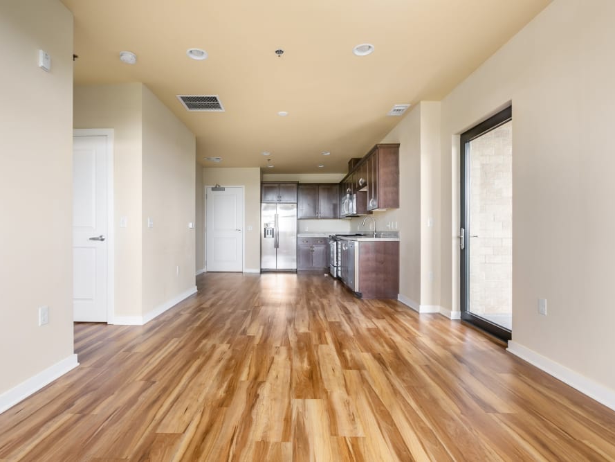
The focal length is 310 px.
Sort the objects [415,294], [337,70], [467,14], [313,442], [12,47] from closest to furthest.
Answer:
1. [313,442]
2. [12,47]
3. [467,14]
4. [337,70]
5. [415,294]

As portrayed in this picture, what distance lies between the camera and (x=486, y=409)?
1756mm

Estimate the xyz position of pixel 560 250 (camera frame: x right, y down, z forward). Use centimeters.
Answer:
(172, 13, 216)

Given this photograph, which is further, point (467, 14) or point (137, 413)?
point (467, 14)

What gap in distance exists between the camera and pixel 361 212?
5.94m

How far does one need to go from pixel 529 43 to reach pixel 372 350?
2720 millimetres

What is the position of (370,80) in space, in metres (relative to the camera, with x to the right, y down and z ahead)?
(0.66, -1.59, 3.31)

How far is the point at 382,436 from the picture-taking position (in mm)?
1491

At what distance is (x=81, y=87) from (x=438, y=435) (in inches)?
172

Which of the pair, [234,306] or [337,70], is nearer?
[337,70]

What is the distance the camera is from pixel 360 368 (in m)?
2.25

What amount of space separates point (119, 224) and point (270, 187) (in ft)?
16.2

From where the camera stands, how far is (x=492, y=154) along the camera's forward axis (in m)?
3.17

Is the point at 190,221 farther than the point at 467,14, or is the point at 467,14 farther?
the point at 190,221

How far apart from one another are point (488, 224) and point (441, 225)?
65cm

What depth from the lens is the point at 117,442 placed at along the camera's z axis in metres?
1.42

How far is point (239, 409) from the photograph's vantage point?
1.71 meters

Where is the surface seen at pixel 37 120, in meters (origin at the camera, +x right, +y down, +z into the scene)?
(-1.72, -0.71, 1.94)

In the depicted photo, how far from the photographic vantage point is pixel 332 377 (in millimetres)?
2101

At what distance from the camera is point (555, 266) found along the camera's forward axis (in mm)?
2205

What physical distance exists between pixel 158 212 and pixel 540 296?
3.84 m

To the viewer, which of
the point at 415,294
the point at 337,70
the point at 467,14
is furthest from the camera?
the point at 415,294

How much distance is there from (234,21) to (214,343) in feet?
8.58
